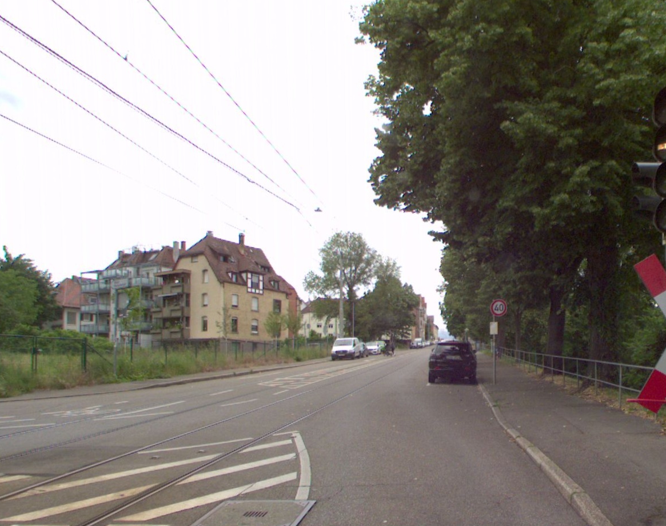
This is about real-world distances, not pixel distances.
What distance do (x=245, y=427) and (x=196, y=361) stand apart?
61.0 ft

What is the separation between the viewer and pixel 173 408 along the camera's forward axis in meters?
13.8

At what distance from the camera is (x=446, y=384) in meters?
19.4

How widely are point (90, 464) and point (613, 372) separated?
37.3 ft

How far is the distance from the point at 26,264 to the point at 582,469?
9428 centimetres

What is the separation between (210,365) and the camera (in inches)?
1131

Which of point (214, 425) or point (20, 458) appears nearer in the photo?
point (20, 458)

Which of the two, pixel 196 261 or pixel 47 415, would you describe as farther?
pixel 196 261

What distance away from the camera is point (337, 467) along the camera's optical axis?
6.61 metres

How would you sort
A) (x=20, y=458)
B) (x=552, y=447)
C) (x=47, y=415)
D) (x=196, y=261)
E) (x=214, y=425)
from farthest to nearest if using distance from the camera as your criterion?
(x=196, y=261), (x=47, y=415), (x=214, y=425), (x=20, y=458), (x=552, y=447)

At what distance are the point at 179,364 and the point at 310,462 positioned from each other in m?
20.5

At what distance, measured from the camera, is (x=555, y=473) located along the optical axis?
17.9ft

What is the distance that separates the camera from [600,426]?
8.02 metres

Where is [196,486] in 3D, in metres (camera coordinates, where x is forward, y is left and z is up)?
(6.04, 1.42, -2.36)

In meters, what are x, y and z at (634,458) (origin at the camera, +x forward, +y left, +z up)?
(5.64, -3.48, -2.20)

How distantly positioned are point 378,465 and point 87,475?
10.9 ft

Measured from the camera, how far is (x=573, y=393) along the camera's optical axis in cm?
1319

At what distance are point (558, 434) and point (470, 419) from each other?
293 centimetres

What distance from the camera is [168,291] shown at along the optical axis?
78.5 m

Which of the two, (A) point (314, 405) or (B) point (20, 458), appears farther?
(A) point (314, 405)

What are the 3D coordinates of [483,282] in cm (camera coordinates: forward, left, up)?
(3149, -881, -102)

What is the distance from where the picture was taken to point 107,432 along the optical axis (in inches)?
406

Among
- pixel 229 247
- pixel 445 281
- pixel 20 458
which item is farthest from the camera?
pixel 229 247
